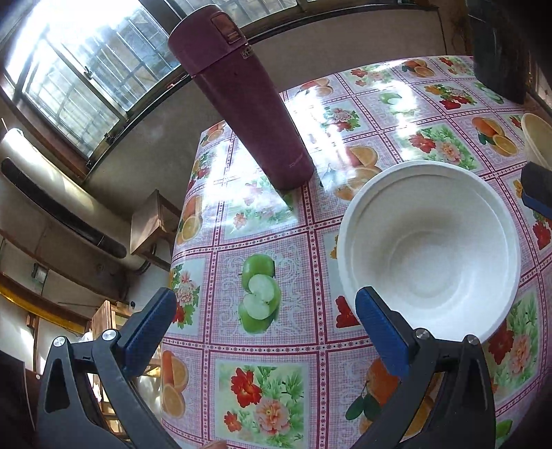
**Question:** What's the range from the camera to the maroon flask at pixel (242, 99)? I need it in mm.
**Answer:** 169mm

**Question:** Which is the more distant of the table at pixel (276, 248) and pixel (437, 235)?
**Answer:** the table at pixel (276, 248)

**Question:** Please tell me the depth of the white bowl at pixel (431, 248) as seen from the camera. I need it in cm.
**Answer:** 14.7cm

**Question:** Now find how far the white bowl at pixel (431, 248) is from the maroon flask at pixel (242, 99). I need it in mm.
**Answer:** 218mm

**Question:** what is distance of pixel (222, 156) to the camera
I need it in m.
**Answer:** 0.370m

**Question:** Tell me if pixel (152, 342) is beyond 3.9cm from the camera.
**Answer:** yes

